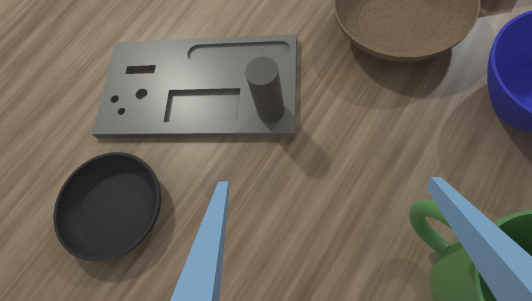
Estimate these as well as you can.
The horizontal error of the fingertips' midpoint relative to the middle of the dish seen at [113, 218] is 16.8 cm.
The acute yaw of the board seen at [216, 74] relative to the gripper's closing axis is 4 degrees.
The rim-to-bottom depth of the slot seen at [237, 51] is 0.3 cm.
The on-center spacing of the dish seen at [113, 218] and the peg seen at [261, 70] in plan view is 15.1 cm.
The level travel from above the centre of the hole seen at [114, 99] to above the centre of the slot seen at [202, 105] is 8.4 cm.
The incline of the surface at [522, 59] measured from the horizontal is 63 degrees.
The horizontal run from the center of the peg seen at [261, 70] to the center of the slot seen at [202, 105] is 6.1 cm.
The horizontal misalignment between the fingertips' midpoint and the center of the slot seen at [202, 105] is 14.8 cm.
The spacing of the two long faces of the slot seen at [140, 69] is 0.9 cm.
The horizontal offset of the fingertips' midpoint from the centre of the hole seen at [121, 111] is 20.4 cm.
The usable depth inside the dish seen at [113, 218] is 1.6 cm.
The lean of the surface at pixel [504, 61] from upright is 26 degrees.
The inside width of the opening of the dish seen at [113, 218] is 8.2 cm.
